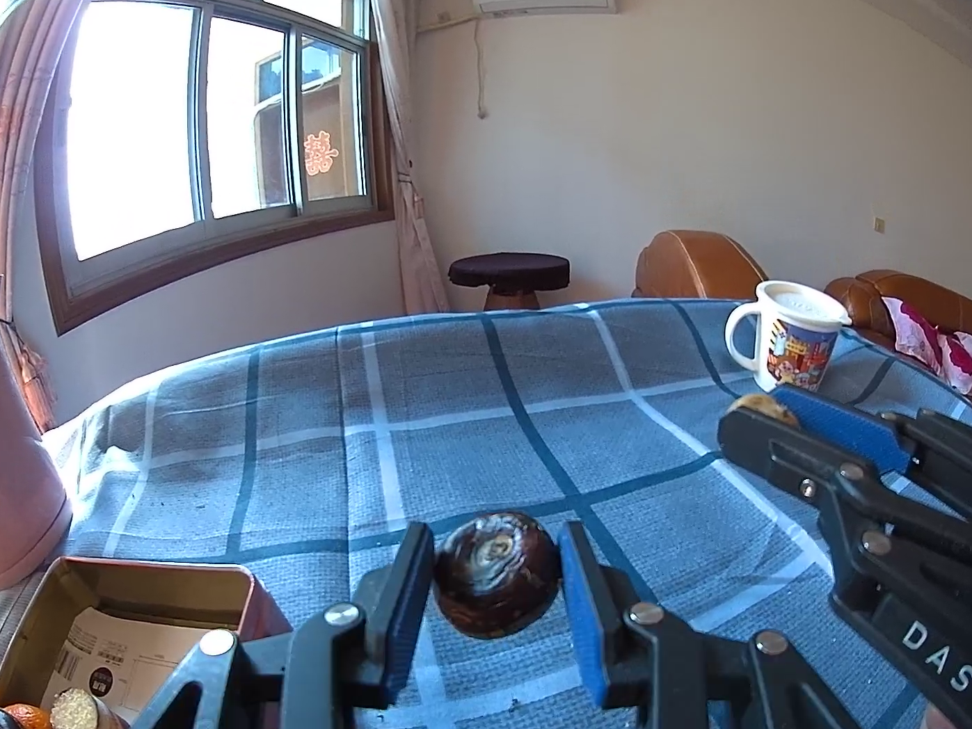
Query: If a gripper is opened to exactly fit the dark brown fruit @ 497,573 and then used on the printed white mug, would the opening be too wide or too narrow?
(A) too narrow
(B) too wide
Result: (A) too narrow
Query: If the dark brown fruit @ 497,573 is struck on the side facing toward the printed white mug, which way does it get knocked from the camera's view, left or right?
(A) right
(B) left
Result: (B) left
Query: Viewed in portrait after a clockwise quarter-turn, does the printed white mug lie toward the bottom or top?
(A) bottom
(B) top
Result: (A) bottom
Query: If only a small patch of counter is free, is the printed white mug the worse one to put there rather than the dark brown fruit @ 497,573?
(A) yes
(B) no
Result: (A) yes
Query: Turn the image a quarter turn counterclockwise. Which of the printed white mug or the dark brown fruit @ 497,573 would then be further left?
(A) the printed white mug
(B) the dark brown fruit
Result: (A) the printed white mug
